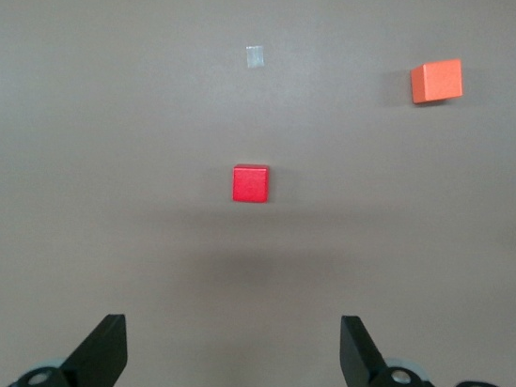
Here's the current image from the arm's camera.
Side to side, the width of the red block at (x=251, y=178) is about five centimetres.
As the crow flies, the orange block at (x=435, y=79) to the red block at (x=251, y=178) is twenty-eight centimetres.
